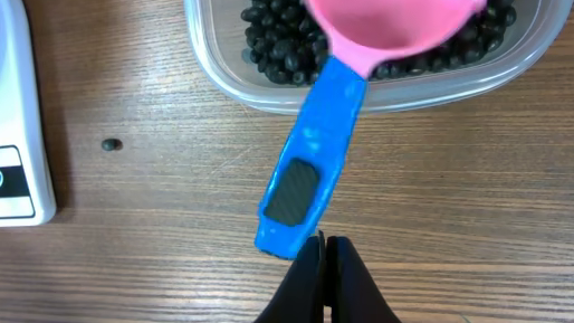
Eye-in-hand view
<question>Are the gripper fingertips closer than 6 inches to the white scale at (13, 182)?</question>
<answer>no</answer>
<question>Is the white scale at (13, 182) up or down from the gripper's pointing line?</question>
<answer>down</answer>
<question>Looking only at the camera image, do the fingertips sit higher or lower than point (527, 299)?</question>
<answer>higher</answer>
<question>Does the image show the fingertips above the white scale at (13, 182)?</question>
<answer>no</answer>
